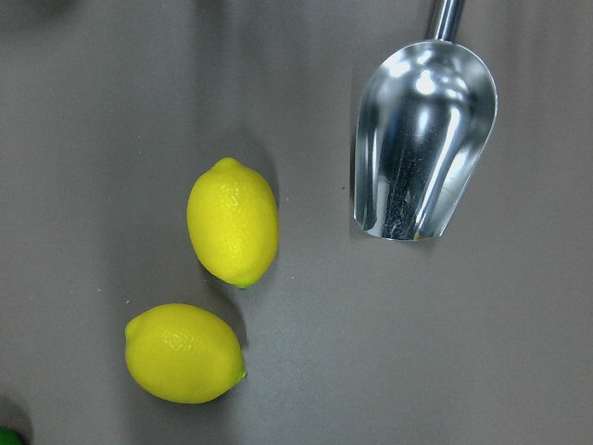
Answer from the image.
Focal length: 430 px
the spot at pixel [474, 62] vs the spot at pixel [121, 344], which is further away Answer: spot at pixel [121, 344]
